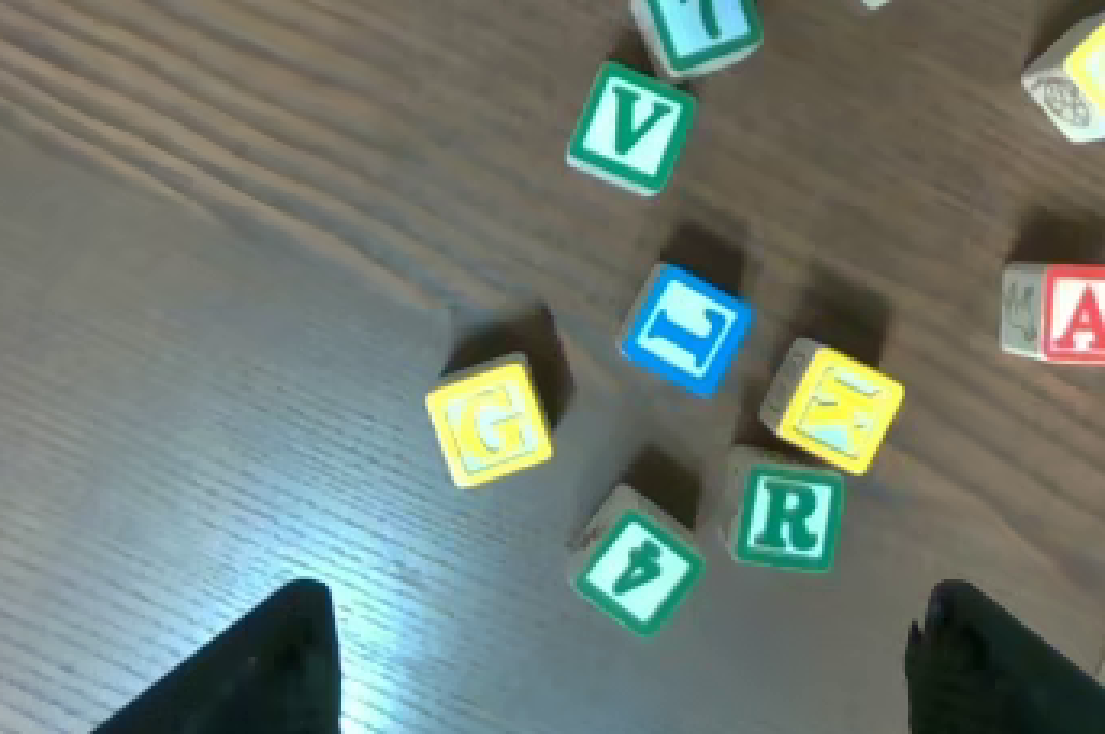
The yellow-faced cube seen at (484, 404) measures 30 millimetres across.
